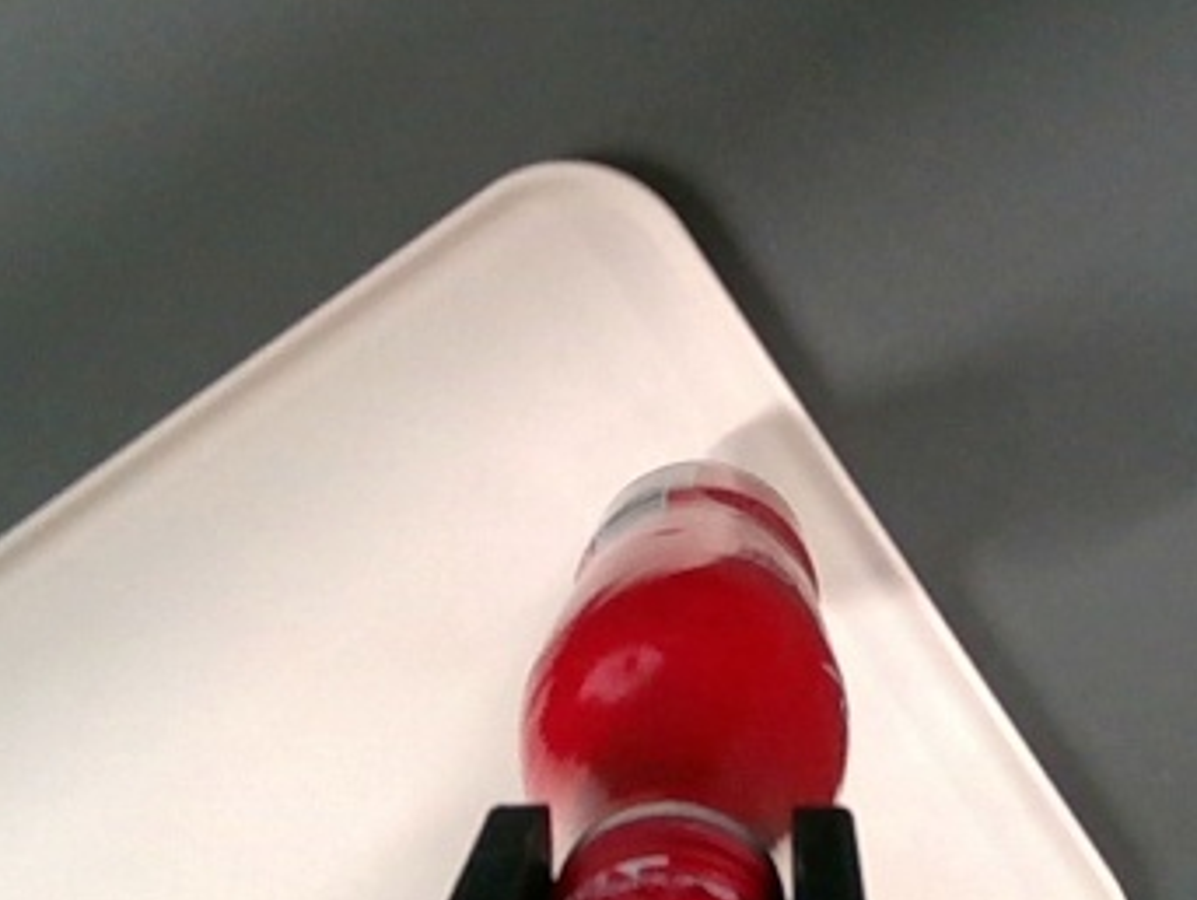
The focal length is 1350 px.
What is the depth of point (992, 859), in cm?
35.2
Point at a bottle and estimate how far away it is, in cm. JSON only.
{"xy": [687, 695], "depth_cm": 17.4}
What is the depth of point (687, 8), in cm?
32.9
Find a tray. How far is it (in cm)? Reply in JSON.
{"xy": [180, 747], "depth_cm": 36.5}
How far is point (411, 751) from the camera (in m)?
0.360
